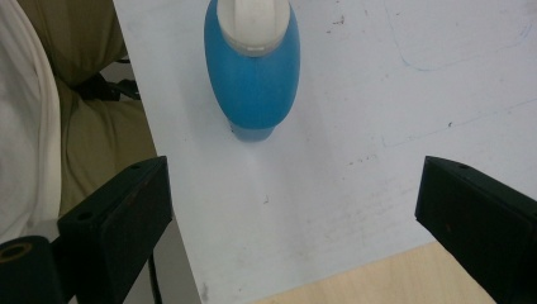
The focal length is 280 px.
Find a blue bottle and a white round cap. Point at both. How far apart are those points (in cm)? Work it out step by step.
Blue bottle: pixel (252, 41), depth: about 12.7 cm
White round cap: pixel (252, 19), depth: about 12.3 cm
Difference across the image: about 0.8 cm
Depth difference = 12.7 - 12.3 = 0.4 cm
Total distance = sqrt(difference across the image^2 + depth difference^2) = sqrt(0.8^2 + 0.4^2) = 0.9 cm
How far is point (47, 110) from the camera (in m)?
0.395
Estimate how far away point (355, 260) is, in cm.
31.5
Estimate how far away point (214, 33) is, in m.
0.142
